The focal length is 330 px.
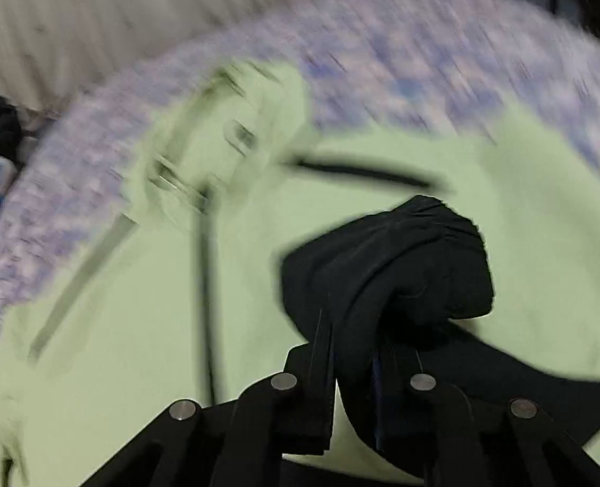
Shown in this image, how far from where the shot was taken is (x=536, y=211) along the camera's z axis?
190mm

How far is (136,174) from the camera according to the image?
35.6 centimetres

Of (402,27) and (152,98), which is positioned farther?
(152,98)

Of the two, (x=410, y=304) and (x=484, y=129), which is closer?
(x=410, y=304)

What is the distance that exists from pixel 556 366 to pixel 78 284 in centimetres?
41.3

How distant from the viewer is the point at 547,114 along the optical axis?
0.880 ft

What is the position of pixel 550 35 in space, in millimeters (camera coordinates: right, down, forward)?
(446, -391, 379)

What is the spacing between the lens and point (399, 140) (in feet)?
0.95

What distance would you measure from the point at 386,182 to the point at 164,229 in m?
0.22

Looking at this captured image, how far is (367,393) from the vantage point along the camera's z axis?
99 mm

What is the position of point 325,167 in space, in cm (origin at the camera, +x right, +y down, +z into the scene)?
(2.3, -6.9, 29.4)

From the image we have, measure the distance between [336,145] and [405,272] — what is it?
0.22m

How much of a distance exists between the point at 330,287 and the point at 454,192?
0.560 feet

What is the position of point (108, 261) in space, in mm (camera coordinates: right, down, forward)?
(-200, 19, 298)

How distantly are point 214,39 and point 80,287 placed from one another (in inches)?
32.99

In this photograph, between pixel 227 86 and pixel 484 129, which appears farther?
pixel 227 86

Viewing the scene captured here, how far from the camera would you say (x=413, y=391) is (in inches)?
2.65

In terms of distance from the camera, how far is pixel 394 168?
0.27m

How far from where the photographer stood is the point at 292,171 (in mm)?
304

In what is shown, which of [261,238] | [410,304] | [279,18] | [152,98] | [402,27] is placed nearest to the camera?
[410,304]

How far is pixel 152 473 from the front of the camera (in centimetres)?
5.0

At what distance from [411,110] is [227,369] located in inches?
12.25

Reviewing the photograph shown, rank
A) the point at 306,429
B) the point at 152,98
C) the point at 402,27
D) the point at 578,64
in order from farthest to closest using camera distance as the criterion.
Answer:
1. the point at 152,98
2. the point at 402,27
3. the point at 578,64
4. the point at 306,429
